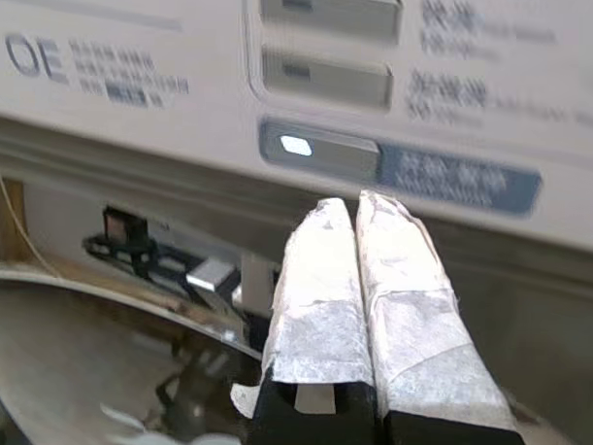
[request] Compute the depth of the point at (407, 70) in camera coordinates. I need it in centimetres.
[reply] 13.5 cm
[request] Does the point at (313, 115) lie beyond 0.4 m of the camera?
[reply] No
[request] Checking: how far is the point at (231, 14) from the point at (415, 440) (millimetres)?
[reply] 95 mm
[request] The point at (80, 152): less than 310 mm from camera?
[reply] Yes
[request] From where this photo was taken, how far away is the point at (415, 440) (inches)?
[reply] 3.0 in
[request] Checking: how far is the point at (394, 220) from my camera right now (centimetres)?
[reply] 12.5 cm
